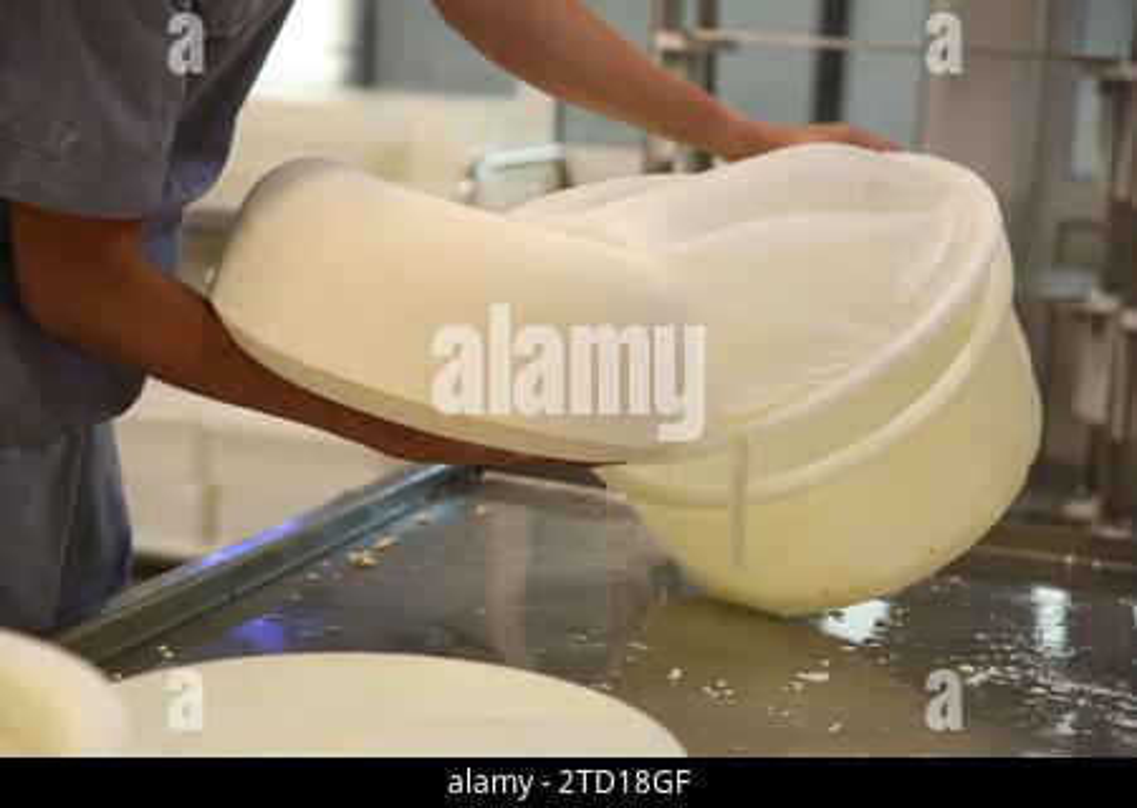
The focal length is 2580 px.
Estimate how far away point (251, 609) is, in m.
1.770
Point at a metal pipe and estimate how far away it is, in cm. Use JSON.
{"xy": [860, 46], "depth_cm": 280.3}
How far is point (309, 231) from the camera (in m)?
1.490
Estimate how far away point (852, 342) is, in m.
1.639
